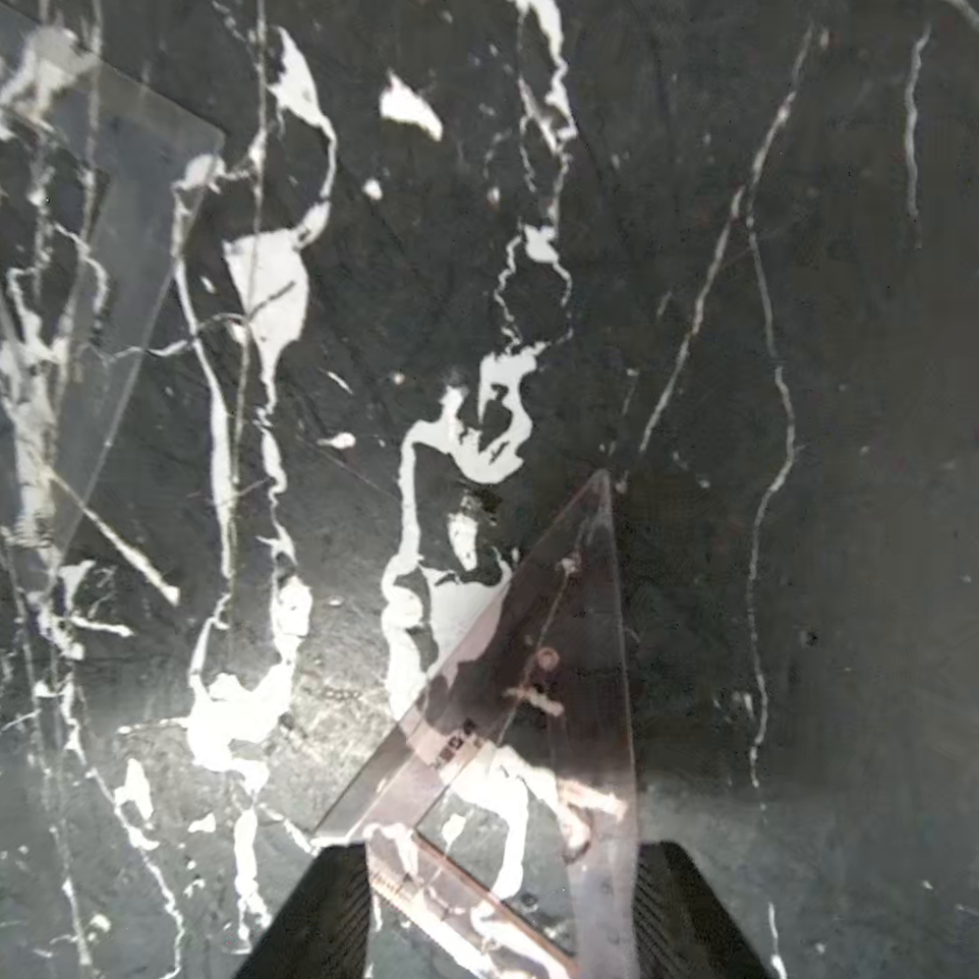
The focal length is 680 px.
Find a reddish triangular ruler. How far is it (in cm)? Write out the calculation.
Location: (535, 669)
Edge pixels: (341, 796), (634, 780)
Size in pixels = √((634 − 341)² + (796 − 780)²) = 293 px
True size ≈ 5.6 cm
Depth = focal length × true size ÷ size in pixels = 680 × 5.6 ÷ 293 = 13.0 cm
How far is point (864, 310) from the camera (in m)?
0.109
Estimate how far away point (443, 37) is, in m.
0.108
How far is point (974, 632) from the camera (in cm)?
11.5
